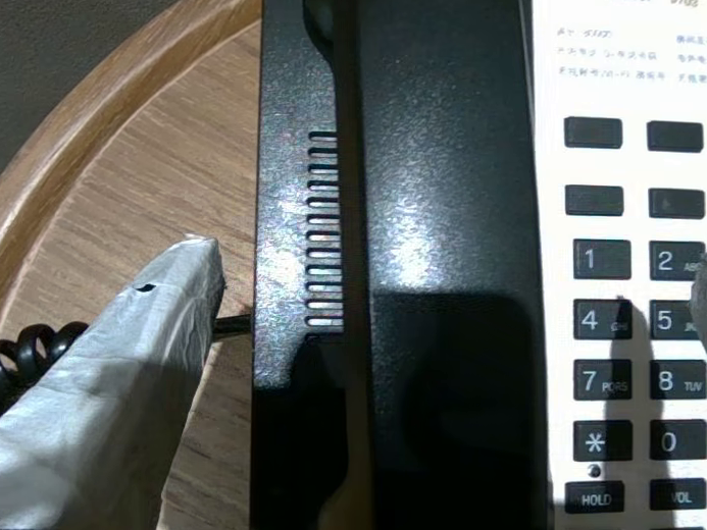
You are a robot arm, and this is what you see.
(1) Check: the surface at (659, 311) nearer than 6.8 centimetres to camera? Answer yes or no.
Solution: No
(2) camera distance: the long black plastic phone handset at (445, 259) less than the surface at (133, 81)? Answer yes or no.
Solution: Yes
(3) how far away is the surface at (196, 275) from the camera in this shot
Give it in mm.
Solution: About 132 millimetres
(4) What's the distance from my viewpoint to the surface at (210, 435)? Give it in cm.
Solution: About 19.3 centimetres
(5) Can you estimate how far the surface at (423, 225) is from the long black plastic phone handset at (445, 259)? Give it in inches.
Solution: About 0.3 inches
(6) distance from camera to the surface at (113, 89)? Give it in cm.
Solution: About 21.5 centimetres
